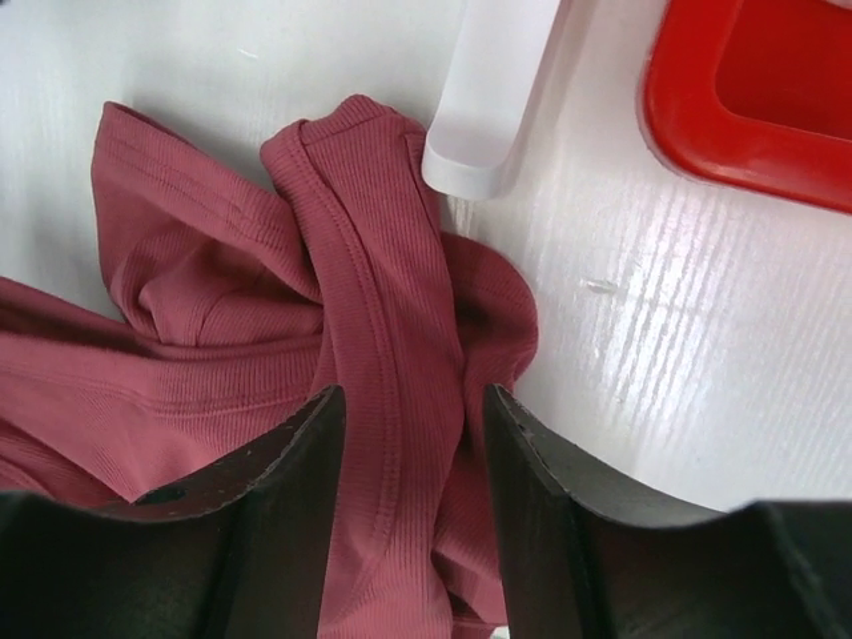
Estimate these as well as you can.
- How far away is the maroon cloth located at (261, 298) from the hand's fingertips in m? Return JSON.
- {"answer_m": 0.083}
